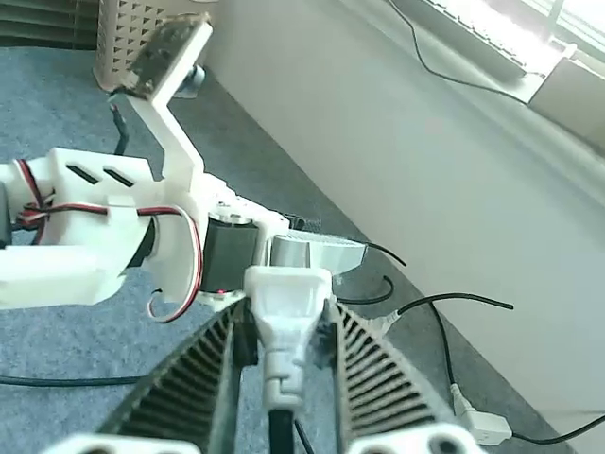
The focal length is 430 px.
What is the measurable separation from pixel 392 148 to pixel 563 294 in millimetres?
258

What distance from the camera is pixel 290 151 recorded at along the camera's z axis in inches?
26.91

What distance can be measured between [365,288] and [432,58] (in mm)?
278

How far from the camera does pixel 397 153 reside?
549 millimetres

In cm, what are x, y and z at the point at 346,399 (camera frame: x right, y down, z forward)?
(0.7, 3.5, 8.7)

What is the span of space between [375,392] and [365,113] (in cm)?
51.6

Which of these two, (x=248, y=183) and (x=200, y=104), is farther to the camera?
(x=200, y=104)

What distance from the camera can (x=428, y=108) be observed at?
0.502 meters

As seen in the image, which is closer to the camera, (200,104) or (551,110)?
(551,110)

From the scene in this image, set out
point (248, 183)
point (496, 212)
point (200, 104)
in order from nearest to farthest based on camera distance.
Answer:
point (496, 212)
point (248, 183)
point (200, 104)

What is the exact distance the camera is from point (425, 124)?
0.511m

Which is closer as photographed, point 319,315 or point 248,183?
point 319,315

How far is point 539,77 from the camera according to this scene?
0.426 m

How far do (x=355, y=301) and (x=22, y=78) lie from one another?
0.496m

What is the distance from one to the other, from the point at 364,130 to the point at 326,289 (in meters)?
0.480

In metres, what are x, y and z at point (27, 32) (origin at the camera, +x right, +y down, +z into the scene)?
(-0.406, -0.277, 0.603)

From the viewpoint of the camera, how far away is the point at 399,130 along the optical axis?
538mm

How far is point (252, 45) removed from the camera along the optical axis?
26.82 inches

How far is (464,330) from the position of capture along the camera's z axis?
0.543 m

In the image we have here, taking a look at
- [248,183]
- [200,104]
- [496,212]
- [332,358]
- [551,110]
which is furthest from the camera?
[200,104]

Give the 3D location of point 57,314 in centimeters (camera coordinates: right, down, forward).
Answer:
(-21.4, 7.3, 35.8)

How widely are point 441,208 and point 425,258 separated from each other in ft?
0.243

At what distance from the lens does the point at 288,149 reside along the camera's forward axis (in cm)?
68.6
